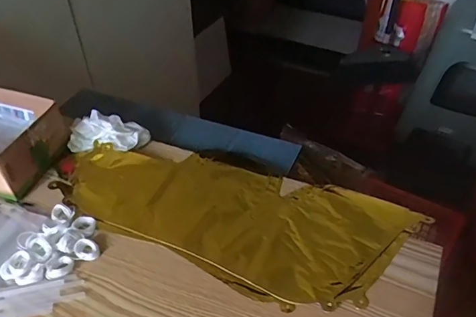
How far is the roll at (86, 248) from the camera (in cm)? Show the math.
Edges: (73, 250), (99, 250)
Physical size ≈ 3.0 cm
Apparent size = 99 - 73 = 26 px
Focal length ≈ 430 px
Depth = focal length * physical size / apparent size = 430 * 3.0 / 26 = 49.6 cm
